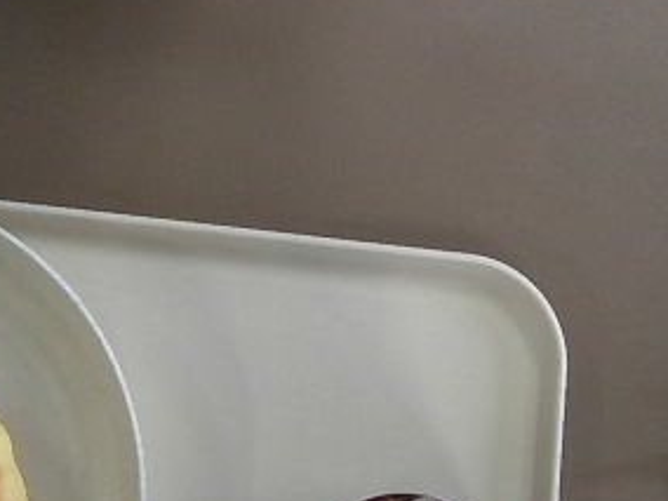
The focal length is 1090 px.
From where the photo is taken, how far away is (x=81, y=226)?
1.181ft

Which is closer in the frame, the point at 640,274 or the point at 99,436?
the point at 99,436

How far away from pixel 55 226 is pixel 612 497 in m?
0.20

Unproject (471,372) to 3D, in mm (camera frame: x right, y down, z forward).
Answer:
(46, 40, 362)

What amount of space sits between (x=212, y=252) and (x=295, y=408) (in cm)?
5.8

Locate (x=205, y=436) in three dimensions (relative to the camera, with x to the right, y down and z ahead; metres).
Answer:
(-0.041, 0.060, 0.356)

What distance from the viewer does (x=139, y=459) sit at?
13.02 inches

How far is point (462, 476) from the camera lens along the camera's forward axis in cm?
35.7

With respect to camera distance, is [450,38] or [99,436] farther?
[450,38]

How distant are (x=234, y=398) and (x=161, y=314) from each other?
0.121ft

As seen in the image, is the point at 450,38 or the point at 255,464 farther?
the point at 450,38

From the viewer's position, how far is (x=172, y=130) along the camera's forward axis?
0.37m

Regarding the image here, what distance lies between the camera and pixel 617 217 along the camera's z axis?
0.37m

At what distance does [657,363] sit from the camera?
36.6 centimetres

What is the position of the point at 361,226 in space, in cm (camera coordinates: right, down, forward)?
(0.9, -0.8, 37.0)

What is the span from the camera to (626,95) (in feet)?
1.25

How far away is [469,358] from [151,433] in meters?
0.11

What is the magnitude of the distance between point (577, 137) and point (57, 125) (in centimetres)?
17.9

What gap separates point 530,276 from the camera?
36.9cm

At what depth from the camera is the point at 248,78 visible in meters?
0.38

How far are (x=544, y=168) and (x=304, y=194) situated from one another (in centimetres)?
8.4
